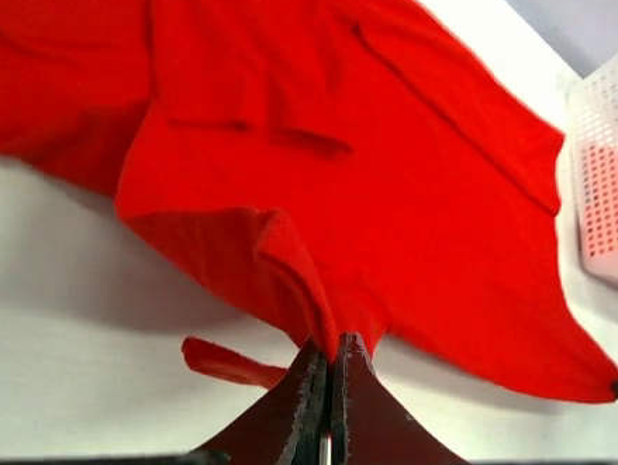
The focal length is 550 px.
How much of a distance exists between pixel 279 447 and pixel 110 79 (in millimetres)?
289

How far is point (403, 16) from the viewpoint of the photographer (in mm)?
513

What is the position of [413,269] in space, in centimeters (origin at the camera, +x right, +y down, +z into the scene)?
(8.7, 3.1, 45.2)

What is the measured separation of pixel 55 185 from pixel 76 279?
0.049 metres

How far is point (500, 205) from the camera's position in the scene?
573 mm

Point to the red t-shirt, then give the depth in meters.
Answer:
(331,155), 0.411 meters

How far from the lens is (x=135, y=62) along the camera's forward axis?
0.329 meters

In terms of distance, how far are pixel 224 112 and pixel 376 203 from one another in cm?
14.7

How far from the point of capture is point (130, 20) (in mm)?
333

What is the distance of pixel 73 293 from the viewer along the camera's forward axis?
28.4cm

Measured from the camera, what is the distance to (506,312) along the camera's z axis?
528 millimetres

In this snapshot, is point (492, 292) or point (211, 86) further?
point (492, 292)

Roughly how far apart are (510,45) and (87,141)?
22.21 inches

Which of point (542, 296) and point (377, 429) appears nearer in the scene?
point (377, 429)

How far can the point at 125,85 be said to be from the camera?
12.72 inches

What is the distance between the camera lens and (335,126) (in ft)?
1.364

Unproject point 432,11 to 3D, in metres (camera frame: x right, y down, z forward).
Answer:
(0.130, -0.231, 0.567)

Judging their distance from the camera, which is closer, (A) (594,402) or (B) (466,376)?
(B) (466,376)
